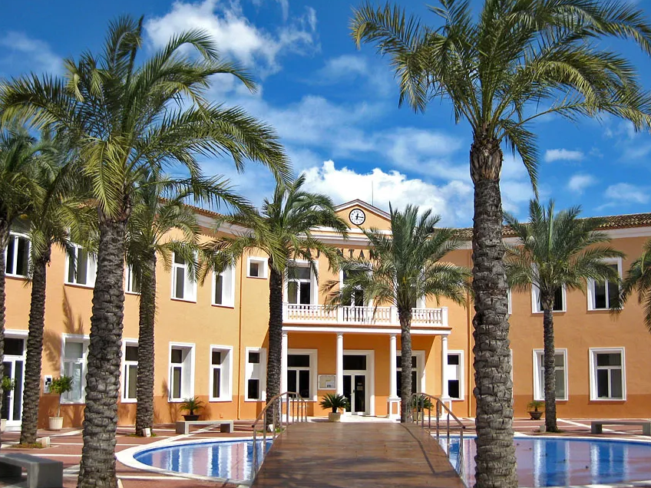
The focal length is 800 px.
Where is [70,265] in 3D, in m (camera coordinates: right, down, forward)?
(-8.37, 0.72, 26.56)

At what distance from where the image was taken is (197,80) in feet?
43.8

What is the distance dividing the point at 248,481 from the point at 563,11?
31.2 feet

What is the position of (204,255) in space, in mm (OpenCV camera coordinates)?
(-3742, 344, 24966)

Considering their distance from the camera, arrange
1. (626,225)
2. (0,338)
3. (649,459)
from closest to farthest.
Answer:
1. (0,338)
2. (649,459)
3. (626,225)

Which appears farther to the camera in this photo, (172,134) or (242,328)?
(242,328)

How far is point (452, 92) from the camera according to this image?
11.9m

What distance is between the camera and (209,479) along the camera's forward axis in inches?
579

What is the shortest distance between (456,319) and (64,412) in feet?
57.3

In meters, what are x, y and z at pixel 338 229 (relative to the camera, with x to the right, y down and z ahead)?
(0.40, -0.48, 25.49)

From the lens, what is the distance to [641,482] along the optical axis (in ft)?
47.6

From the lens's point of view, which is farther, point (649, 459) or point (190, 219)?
point (190, 219)

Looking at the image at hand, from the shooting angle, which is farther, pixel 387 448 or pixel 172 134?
pixel 387 448

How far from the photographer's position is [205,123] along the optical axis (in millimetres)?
13129

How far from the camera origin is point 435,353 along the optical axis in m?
35.6

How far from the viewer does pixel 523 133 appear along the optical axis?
13.4 m

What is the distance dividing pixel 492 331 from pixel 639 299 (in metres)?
18.3

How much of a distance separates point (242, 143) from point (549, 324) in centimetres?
1621

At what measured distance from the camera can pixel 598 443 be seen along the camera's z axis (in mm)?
24218

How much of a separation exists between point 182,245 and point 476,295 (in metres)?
13.9

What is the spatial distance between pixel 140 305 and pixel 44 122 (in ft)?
36.2

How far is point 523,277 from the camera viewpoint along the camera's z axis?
27379 mm

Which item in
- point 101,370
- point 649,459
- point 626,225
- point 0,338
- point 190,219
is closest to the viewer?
point 101,370
